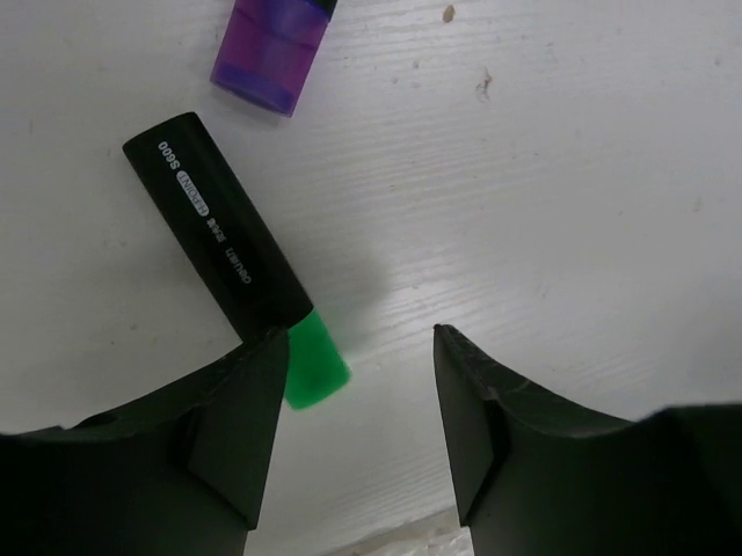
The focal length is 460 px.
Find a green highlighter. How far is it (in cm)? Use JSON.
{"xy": [191, 184], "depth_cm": 13.6}
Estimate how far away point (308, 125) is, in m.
0.154
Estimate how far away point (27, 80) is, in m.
0.130
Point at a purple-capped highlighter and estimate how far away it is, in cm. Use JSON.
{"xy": [274, 35], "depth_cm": 13.1}
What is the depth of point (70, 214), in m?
0.141
